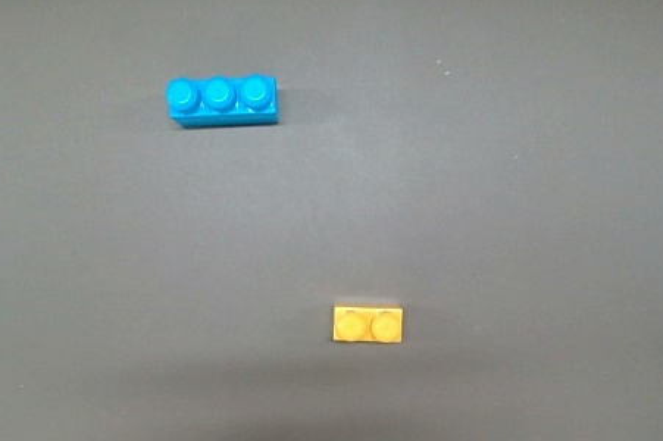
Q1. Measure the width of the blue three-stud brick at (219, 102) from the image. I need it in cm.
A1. 4.5 cm

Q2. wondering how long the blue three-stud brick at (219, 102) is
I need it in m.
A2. 0.092 m

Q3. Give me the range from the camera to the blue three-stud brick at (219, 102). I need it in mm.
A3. 490 mm

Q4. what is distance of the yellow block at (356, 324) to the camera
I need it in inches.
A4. 20.3 in

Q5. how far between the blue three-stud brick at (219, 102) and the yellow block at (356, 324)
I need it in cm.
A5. 22.8 cm

